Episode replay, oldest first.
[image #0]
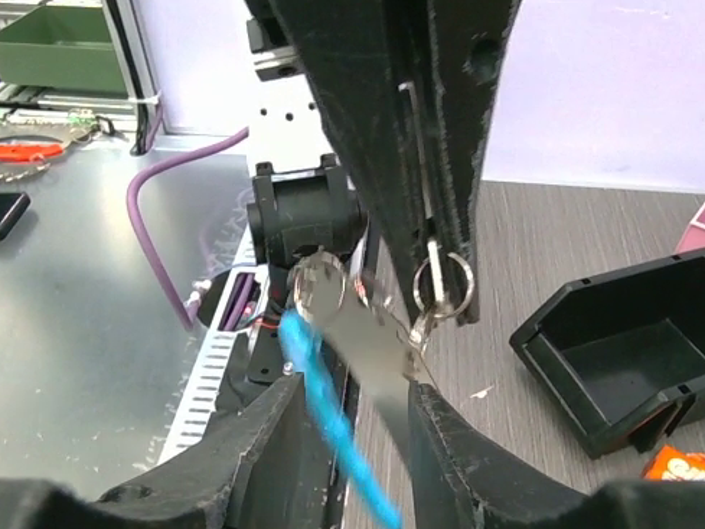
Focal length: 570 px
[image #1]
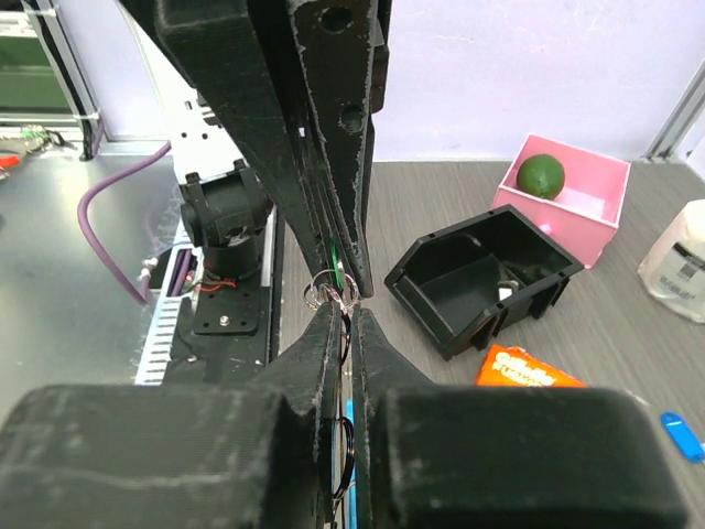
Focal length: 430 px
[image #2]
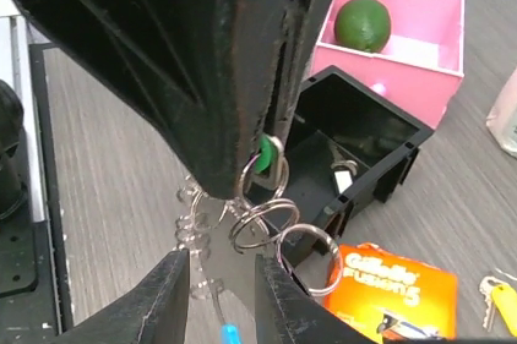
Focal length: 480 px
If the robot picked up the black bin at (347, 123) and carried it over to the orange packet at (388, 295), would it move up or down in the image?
down
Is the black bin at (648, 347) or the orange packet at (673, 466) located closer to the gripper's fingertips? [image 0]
orange packet
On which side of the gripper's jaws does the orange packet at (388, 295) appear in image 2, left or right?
right
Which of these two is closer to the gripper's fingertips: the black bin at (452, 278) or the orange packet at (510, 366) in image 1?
orange packet
